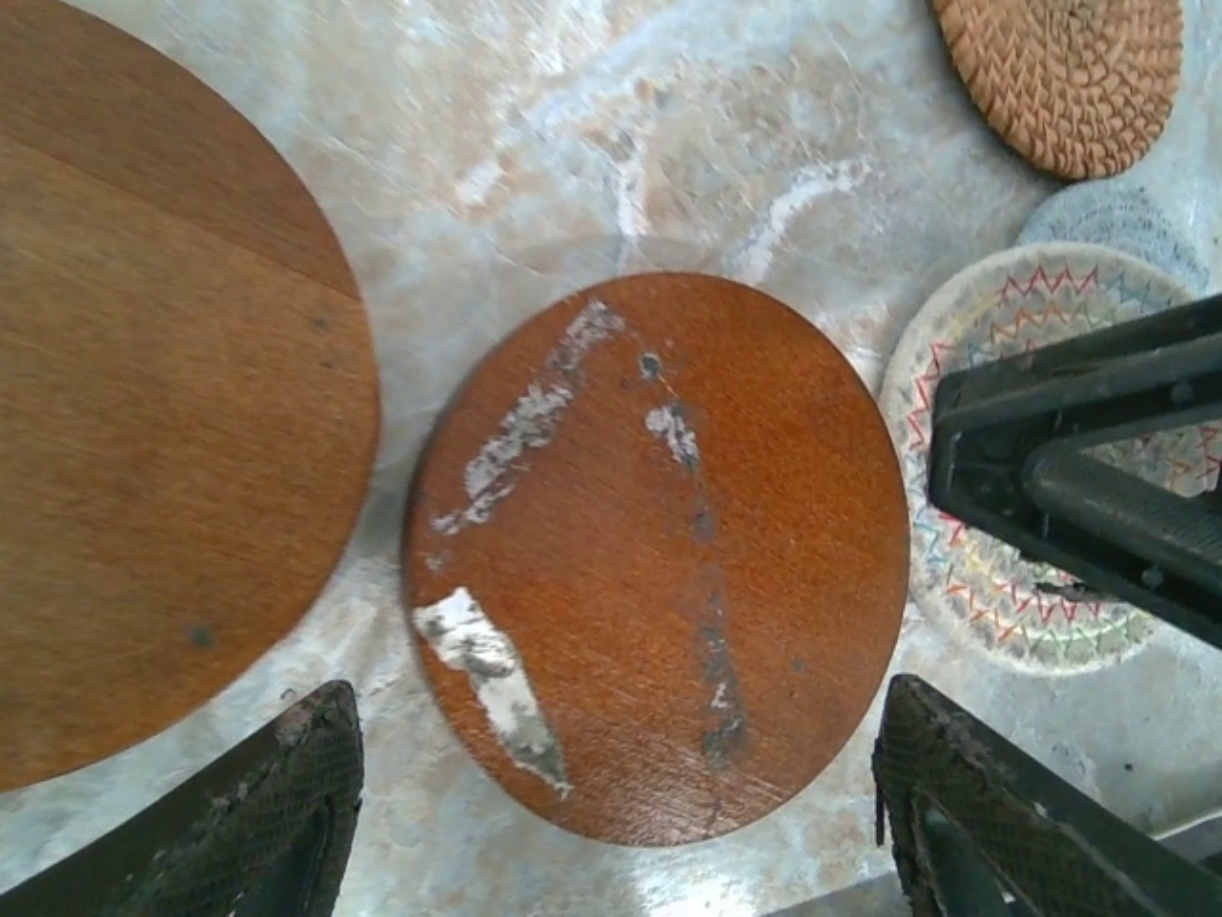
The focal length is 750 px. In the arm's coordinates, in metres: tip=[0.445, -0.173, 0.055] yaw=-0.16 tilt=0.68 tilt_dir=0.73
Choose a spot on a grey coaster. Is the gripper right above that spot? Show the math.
Grey coaster: at (1114, 214)
Where the gripper would land: (521, 661)
Offset right in the picture: about 0.180 m
Offset up in the picture: about 0.107 m
Picture right, in the arm's axes = (cos(yaw), sin(yaw)) = (cos(-0.16), sin(-0.16)) = (0.987, -0.159)
Picture up, in the arm's axes = (-sin(yaw), cos(yaw)) = (0.159, 0.987)
Move = offset right * picture right + offset up * picture up = 0.180 * (0.987, -0.159) + 0.107 * (0.159, 0.987) = (0.195, 0.077) m
Target = tip + move = (0.445, -0.173) + (0.195, 0.077) = (0.640, -0.096) m
Length of the move = sqrt(0.195^2 + 0.077^2) = 0.210 m
Lined up (within 0.02 m)? 0.210 >= 0.02, so no
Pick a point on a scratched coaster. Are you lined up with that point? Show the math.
Scratched coaster: at (655, 554)
Where the gripper would land: (521, 661)
Offset right in the picture: about 0.026 m
Offset up in the picture: about 0.017 m
Picture right, in the arm's axes = (cos(yaw), sin(yaw)) = (cos(-0.16), sin(-0.16)) = (0.987, -0.159)
Picture up, in the arm's axes = (-sin(yaw), cos(yaw)) = (0.159, 0.987)
Move = offset right * picture right + offset up * picture up = 0.026 * (0.987, -0.159) + 0.017 * (0.159, 0.987) = (0.028, 0.013) m
Target = tip + move = (0.445, -0.173) + (0.028, 0.013) = (0.473, -0.160) m
Length of the move = sqrt(0.028^2 + 0.013^2) = 0.031 m
Lined up (within 0.02 m)? 0.031 >= 0.02, so no
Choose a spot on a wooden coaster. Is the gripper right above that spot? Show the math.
Wooden coaster: at (188, 383)
Where the gripper would land: (521, 661)
Offset right in the picture: about -0.051 m
Offset up in the picture: about 0.045 m
Picture right, in the arm's axes = (cos(yaw), sin(yaw)) = (cos(-0.16), sin(-0.16)) = (0.987, -0.159)
Picture up, in the arm's axes = (-sin(yaw), cos(yaw)) = (0.159, 0.987)
Move = offset right * picture right + offset up * picture up = -0.051 * (0.987, -0.159) + 0.045 * (0.159, 0.987) = (-0.043, 0.053) m
Target = tip + move = (0.445, -0.173) + (-0.043, 0.053) = (0.402, -0.120) m
Length of the move = sqrt((-0.043)^2 + 0.053^2) = 0.068 m
Lined up (within 0.02 m)? 0.068 >= 0.02, so no
